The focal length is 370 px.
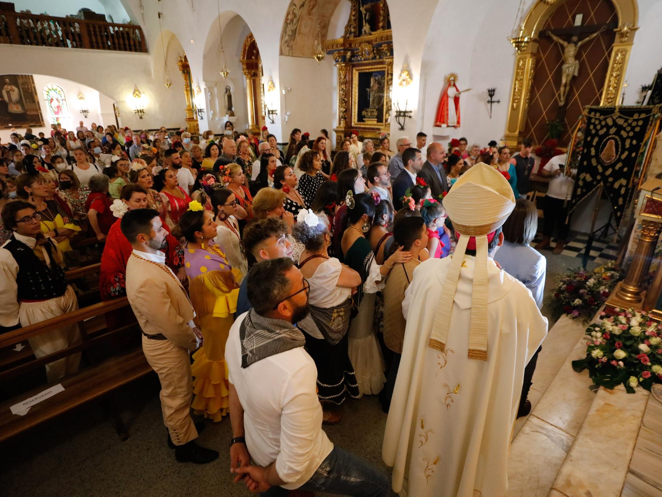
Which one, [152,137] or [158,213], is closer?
[158,213]

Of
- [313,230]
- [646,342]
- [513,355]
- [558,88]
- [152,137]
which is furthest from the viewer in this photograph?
[152,137]

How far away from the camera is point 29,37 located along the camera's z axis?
14.0 meters

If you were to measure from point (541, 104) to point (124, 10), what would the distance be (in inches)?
802

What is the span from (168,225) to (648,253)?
4.91m

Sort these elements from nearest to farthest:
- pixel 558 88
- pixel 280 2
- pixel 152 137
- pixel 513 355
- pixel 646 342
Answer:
pixel 513 355
pixel 646 342
pixel 558 88
pixel 280 2
pixel 152 137

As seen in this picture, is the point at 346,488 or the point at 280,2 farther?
the point at 280,2

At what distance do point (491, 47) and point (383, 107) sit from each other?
10.1ft

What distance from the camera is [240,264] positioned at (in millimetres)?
3449

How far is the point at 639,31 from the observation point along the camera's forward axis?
21.9ft

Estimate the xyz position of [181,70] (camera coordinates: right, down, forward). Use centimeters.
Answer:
(-704, -839, 1736)

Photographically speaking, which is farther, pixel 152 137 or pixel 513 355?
pixel 152 137

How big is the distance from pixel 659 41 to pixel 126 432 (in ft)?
31.0

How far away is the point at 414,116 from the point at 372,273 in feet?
23.2

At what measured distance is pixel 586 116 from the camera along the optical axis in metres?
5.61

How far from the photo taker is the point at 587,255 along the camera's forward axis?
574 cm

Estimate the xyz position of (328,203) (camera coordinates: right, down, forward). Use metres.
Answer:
(-0.03, -0.43, 3.55)

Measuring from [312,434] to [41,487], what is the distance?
2.33 meters

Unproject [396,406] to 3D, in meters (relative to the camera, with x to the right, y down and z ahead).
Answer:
(0.36, 0.86, 2.05)

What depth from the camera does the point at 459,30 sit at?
8344 mm

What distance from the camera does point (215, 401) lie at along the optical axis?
9.77 feet

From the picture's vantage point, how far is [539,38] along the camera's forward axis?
7.93 m

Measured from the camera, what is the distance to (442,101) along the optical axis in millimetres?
8862
